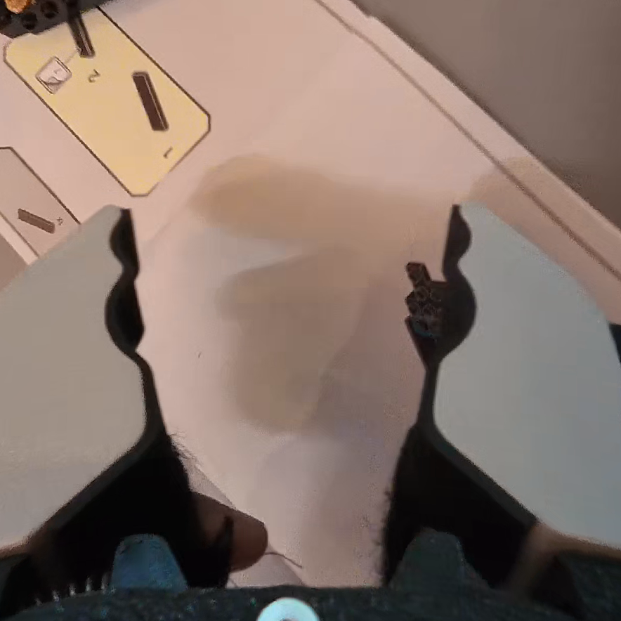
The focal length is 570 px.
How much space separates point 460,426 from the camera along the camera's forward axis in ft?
0.250

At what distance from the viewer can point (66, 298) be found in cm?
9.5

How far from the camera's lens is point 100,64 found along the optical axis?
171 millimetres

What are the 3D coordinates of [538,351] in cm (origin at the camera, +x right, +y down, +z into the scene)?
(3.4, 0.5, 8.7)

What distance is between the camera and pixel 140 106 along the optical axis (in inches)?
6.68

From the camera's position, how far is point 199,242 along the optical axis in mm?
169

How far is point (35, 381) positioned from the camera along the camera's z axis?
0.266ft

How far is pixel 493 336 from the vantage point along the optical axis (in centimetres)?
8.9

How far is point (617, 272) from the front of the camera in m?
0.157

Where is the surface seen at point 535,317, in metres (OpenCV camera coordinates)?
(0.036, 0.000, 0.092)

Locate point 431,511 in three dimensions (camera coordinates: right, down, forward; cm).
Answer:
(1.6, 2.6, 7.9)

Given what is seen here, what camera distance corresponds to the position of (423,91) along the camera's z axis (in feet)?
0.527

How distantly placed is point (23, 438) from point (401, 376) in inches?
4.29
